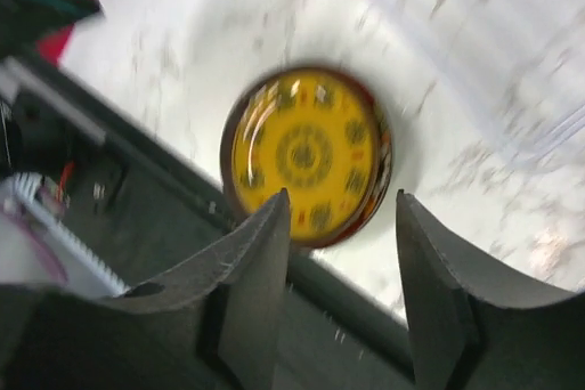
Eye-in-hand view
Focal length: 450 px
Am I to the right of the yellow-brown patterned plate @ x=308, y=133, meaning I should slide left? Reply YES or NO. YES
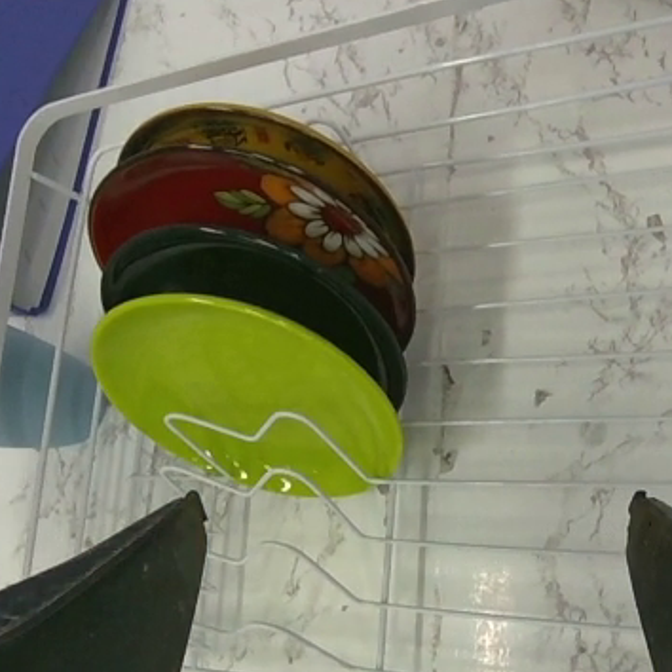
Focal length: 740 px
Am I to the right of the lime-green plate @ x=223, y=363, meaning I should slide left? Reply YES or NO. YES
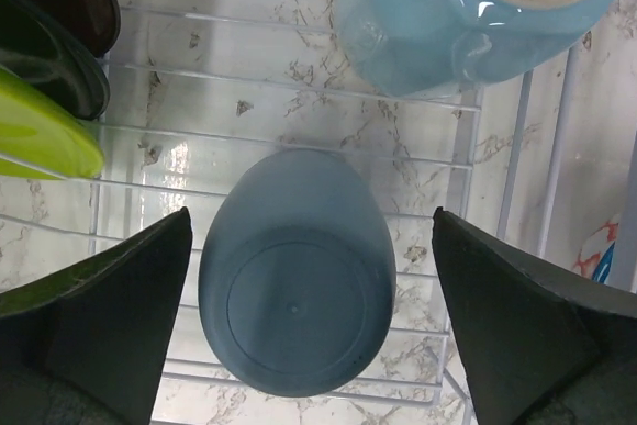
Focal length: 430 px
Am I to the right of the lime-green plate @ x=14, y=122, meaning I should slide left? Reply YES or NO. YES
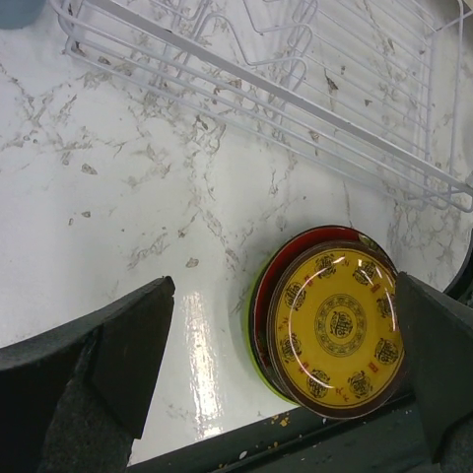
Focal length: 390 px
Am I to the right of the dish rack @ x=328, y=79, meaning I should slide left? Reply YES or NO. NO
